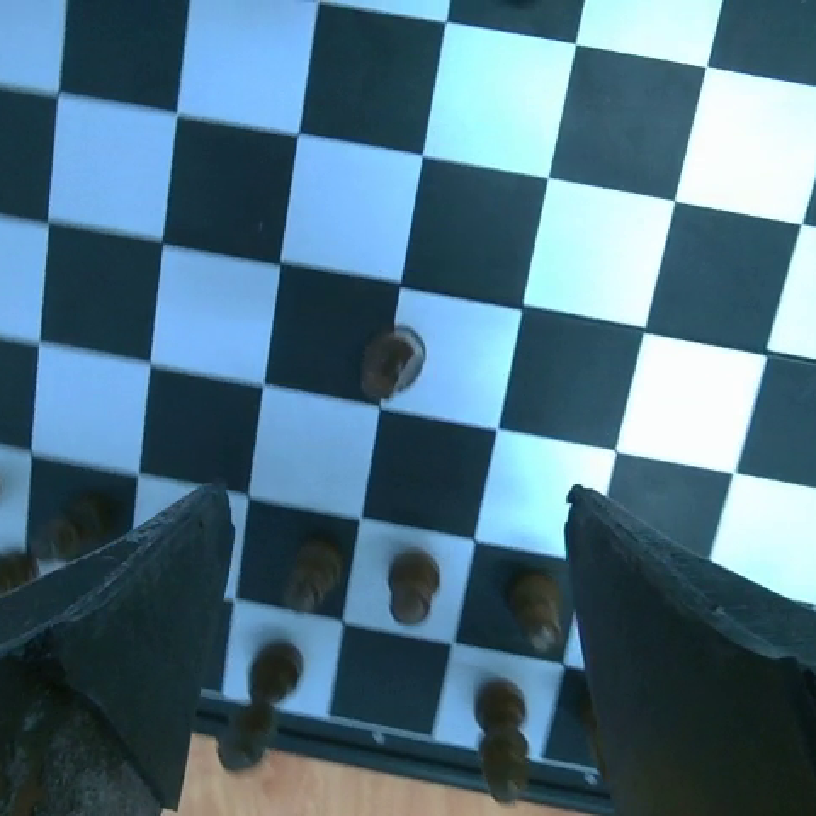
<question>The board at [655, 194] — left of the gripper or not? Answer yes or no.</question>
<answer>No</answer>
<question>The dark brown pawn at [274, 672] — left of the gripper or not? Answer yes or no.</question>
<answer>Yes</answer>
<question>Determine the axial distance between the fingertips and the board at [655, 194].</question>
<answer>Approx. 9.5 centimetres</answer>
